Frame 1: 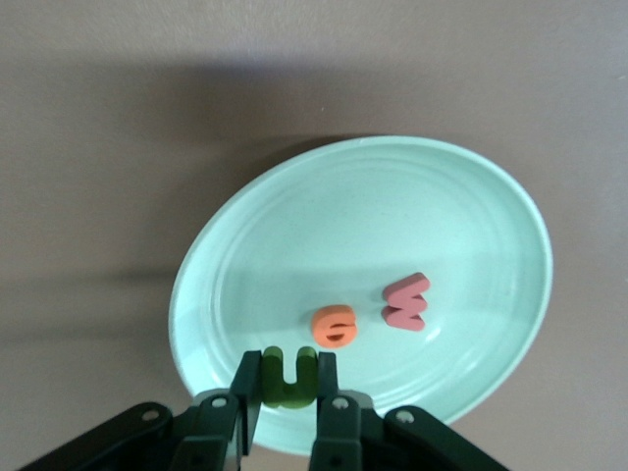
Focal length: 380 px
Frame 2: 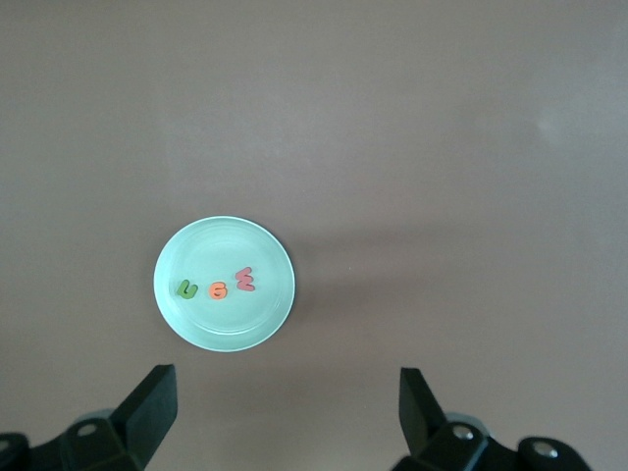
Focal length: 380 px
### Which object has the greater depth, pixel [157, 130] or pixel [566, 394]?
pixel [566, 394]

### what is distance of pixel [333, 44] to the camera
52.5 cm

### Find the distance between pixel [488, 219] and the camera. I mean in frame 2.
56.9 cm

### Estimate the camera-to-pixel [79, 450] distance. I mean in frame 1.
9.6 cm

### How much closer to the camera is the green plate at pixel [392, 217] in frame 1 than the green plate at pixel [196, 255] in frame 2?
35.6 cm

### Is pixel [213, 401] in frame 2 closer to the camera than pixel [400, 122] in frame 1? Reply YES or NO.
NO

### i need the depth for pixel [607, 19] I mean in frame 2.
53.7 cm

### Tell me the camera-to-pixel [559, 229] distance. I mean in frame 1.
22.0 cm

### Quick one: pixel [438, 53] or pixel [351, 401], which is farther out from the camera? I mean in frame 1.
pixel [438, 53]

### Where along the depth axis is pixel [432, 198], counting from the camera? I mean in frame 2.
56.1 cm

